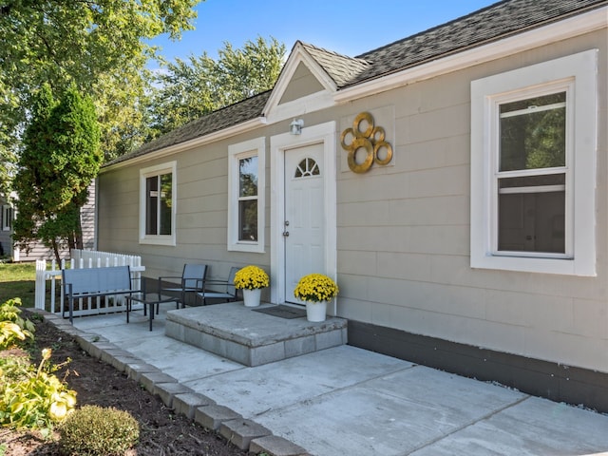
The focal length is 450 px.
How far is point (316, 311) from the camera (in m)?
5.24
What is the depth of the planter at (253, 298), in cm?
623.4
